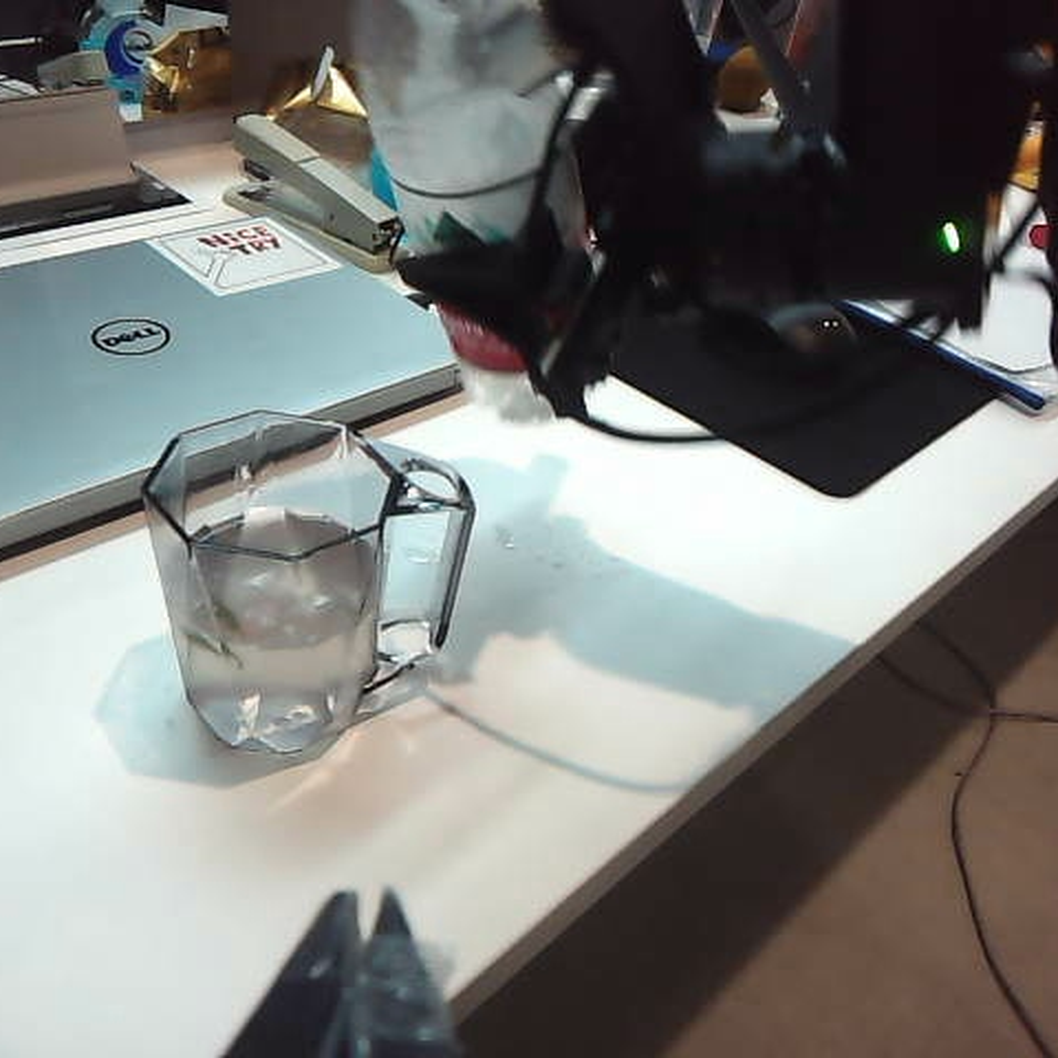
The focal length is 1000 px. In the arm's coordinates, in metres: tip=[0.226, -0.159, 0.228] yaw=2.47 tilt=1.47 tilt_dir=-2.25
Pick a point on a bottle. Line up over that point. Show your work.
Bottle: pixel (455, 113)
Where the gripper would land: below the image
Gap right in the image ≈ 0.004 m
Gap up in the image ≈ 0.286 m
Image right, in the arm's axes = (cos(yaw), sin(yaw)) = (cos(2.47), sin(2.47)) = (-0.783, 0.622)
Image up, in the arm's axes = (-sin(yaw), cos(yaw)) = (-0.622, -0.783)
Move = gap right · image right + gap up · image up = 0.004 · (-0.783, 0.622) + 0.286 · (-0.622, -0.783) = (-0.181, -0.221) m
New position = tip + move = (0.226, -0.159) + (-0.181, -0.221) = (0.045, -0.380) m
Length of the move = √((-0.181)² + (-0.221)²) = 0.286 m
Already lined up (within 0.02 m)? 0.286 ≥ 0.02, so no
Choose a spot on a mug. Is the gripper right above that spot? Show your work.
Mug: pixel (294, 578)
Where the gripper would land: below the image
Gap right in the image ≈ -0.037 m
Gap up in the image ≈ 0.183 m
Image right, in the arm's axes = (cos(yaw), sin(yaw)) = (cos(2.47), sin(2.47)) = (-0.783, 0.622)
Image up, in the arm's axes = (-sin(yaw), cos(yaw)) = (-0.622, -0.783)
Move = gap right · image right + gap up · image up = -0.037 · (-0.783, 0.622) + 0.183 · (-0.622, -0.783) = (-0.085, -0.166) m
New position = tip + move = (0.226, -0.159) + (-0.085, -0.166) = (0.141, -0.325) m
Length of the move = √((-0.085)² + (-0.166)²) = 0.186 m
Lined up (within 0.02 m)? 0.186 ≥ 0.02, so no
